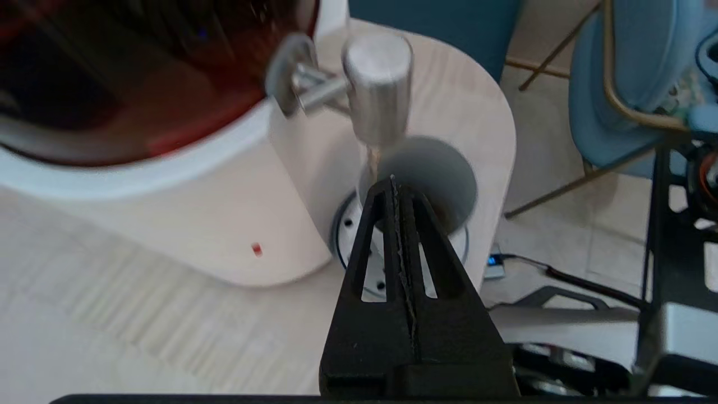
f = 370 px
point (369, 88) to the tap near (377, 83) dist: 0.4 centimeters
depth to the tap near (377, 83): 12.7 centimeters
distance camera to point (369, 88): 13.0 centimeters
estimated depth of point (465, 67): 45.5 centimeters
